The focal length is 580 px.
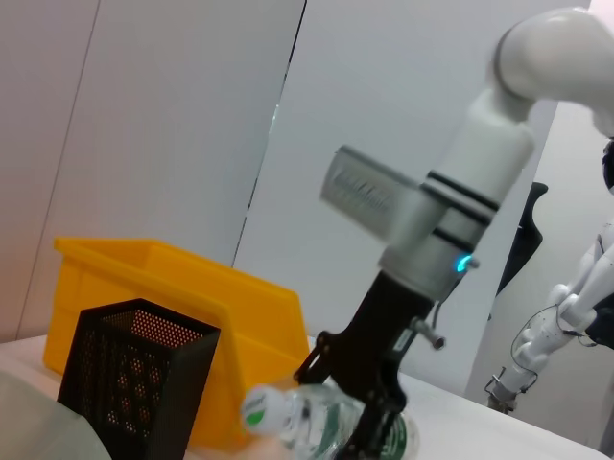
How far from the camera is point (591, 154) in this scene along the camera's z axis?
2369 millimetres

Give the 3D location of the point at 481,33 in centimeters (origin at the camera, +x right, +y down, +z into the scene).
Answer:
(25.4, -28.2, 83.1)

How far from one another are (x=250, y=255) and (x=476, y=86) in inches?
16.75

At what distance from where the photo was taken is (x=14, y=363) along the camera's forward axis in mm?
527

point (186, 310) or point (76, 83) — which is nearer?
point (186, 310)

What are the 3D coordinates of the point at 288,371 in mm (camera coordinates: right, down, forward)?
(-12, 130, 546)

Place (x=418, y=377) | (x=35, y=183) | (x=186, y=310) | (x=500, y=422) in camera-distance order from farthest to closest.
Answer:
(x=418, y=377) → (x=500, y=422) → (x=35, y=183) → (x=186, y=310)

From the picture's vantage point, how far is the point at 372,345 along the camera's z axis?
401 mm

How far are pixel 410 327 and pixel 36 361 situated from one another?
0.352m

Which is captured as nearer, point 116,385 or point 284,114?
point 116,385

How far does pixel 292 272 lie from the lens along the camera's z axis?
0.923m

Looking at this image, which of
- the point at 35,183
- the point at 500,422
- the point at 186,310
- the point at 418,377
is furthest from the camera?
the point at 418,377

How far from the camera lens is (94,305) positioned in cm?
50.2

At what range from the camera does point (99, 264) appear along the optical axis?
1.620ft

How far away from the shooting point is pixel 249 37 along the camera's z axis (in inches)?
31.65

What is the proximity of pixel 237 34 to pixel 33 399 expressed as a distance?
1.822 ft

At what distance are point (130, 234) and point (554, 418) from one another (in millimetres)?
2304

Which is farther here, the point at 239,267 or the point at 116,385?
the point at 239,267

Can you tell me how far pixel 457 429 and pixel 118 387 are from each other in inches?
17.53

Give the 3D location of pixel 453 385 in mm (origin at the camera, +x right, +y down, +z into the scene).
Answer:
(218, 220, 841)

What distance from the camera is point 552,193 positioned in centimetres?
242.2

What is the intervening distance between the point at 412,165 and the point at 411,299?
19.76 inches

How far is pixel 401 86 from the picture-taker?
0.868 metres
